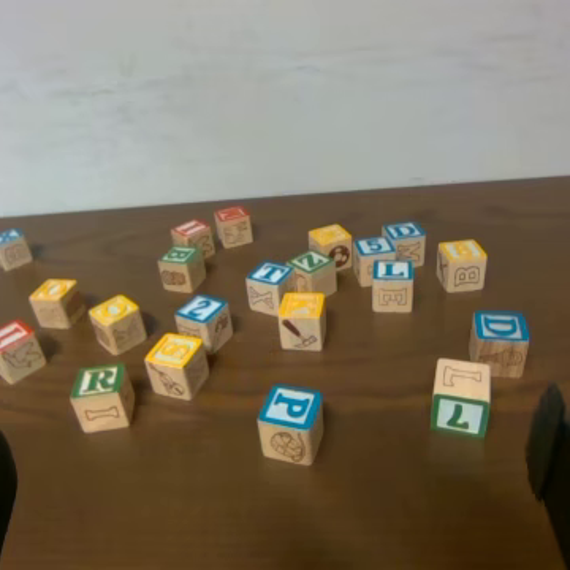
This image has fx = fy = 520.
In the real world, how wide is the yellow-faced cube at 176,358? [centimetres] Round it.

4 centimetres

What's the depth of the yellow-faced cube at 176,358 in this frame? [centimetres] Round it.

33 centimetres

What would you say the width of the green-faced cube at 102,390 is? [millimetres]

38 millimetres

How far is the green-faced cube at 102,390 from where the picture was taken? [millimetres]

315 millimetres

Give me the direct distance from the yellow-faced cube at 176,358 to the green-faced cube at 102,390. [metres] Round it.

0.05 metres

